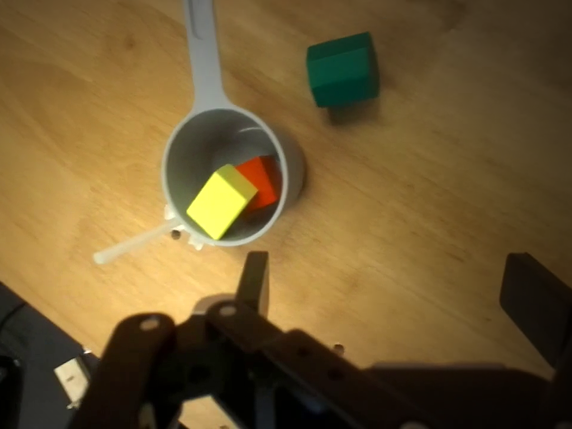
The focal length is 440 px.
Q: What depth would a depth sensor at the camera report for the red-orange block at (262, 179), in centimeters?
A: 29.1
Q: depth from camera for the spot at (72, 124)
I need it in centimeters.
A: 37.5
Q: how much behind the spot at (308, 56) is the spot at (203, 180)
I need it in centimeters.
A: 5.7
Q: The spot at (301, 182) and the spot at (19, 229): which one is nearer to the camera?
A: spot at (301, 182)
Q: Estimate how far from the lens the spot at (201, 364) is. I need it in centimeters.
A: 11.4
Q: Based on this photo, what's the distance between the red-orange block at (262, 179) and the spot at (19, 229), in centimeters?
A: 26.7
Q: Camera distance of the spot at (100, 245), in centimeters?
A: 38.8
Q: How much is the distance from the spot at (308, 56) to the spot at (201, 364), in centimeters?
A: 20.5
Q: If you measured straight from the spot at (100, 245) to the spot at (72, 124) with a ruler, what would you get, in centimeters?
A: 10.5
